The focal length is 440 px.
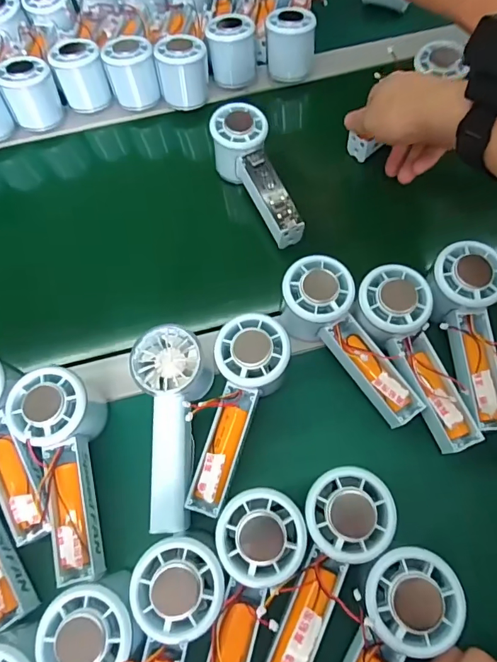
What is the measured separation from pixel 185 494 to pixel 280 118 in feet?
1.67

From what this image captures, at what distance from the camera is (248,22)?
49.9 cm

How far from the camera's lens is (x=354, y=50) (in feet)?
1.74

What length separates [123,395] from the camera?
0.38 metres

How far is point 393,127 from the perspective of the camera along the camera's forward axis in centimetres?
37.1

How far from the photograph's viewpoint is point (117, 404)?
1.236 ft

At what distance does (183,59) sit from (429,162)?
0.29 metres

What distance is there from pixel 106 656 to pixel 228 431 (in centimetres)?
15.4

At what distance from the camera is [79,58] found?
1.650ft

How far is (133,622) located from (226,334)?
194mm

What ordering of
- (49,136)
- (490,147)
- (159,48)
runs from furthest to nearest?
(49,136) → (159,48) → (490,147)

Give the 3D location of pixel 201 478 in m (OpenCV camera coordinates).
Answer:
(-0.034, 0.109, 0.319)

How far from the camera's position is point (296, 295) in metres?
0.35

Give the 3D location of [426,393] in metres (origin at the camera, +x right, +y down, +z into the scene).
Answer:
(0.138, 0.049, 0.330)

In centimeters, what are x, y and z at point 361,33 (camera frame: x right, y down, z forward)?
(16.0, -41.9, 61.6)

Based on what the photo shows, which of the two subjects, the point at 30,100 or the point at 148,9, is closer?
the point at 30,100

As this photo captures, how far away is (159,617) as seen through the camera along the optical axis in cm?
26.0

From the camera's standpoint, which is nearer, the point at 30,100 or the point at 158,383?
the point at 158,383

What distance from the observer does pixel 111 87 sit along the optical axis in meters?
0.52

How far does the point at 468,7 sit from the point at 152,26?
1.238 ft

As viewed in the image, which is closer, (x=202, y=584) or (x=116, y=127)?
(x=202, y=584)

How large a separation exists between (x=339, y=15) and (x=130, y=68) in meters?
0.31

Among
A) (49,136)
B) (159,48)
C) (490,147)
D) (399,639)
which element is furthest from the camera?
(49,136)
